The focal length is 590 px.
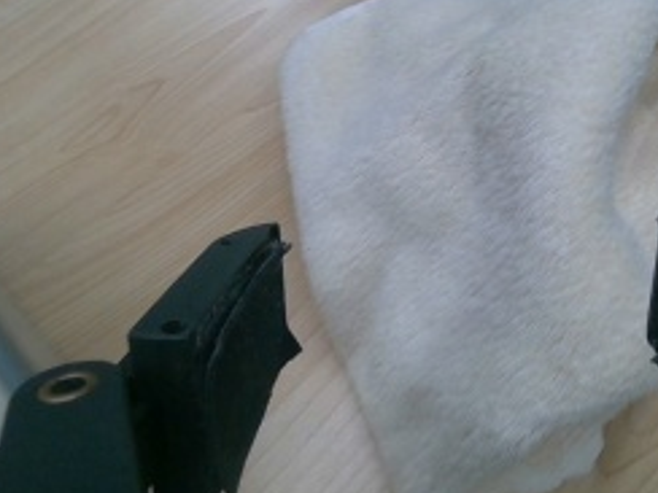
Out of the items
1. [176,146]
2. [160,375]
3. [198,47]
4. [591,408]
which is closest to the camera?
[160,375]

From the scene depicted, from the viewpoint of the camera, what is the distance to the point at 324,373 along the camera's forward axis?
0.234m

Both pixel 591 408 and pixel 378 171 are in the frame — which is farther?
pixel 378 171

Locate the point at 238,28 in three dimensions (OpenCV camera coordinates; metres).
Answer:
(-0.049, -0.121, 0.330)

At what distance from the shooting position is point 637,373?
0.524ft

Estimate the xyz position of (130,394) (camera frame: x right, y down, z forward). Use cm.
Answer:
(-2.3, 1.7, 7.2)

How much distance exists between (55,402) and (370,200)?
15.8 centimetres

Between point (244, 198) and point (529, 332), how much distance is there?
0.502 ft

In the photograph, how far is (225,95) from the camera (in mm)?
307

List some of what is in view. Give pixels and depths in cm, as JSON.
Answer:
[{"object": "towel", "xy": [511, 214], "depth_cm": 17.8}]

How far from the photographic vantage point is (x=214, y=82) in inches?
12.32

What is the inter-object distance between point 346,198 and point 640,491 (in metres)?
0.151

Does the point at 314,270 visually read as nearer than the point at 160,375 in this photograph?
No

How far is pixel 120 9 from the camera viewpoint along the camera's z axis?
34.7cm

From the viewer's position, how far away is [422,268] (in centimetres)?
20.0

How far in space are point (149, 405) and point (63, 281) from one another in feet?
0.709

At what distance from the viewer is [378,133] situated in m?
0.216

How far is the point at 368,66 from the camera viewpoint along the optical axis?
0.830 feet
